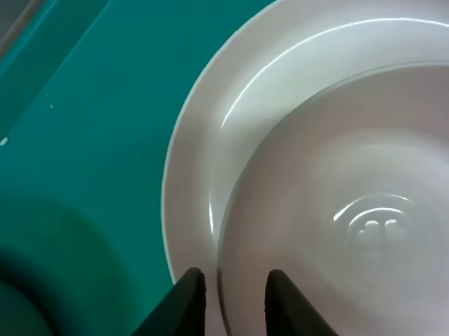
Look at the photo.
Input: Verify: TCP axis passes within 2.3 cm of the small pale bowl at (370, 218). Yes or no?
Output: no
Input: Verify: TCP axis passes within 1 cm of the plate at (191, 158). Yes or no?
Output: no
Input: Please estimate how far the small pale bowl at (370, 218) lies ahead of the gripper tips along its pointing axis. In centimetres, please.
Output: ~3.9 cm
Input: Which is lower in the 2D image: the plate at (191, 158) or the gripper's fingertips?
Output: the gripper's fingertips
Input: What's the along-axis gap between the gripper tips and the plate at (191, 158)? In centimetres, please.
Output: ~5.5 cm
